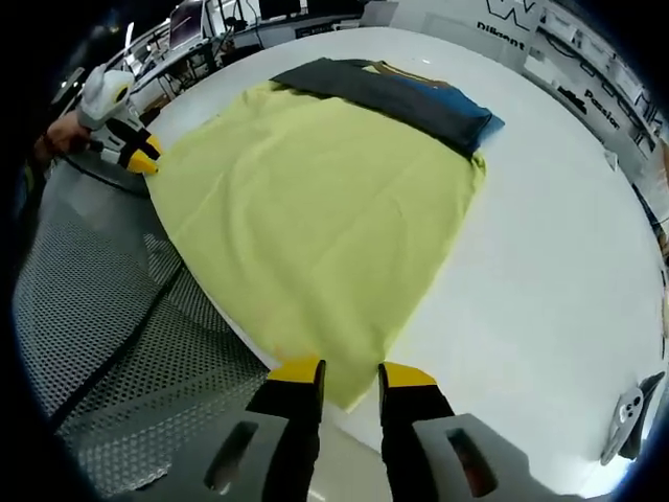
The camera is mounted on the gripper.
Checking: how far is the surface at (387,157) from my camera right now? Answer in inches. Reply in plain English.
The depth of the surface at (387,157) is 7.1 in.
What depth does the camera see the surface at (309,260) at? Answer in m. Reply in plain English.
The surface at (309,260) sits 0.145 m from the camera.
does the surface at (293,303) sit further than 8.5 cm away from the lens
yes
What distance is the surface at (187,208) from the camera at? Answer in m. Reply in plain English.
Seen from the camera, the surface at (187,208) lies at a depth of 0.167 m.
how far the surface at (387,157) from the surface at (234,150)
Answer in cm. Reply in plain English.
Going straight from the surface at (387,157) to the surface at (234,150) covers 16.1 cm.
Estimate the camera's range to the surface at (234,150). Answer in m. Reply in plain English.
The surface at (234,150) sits 0.194 m from the camera.
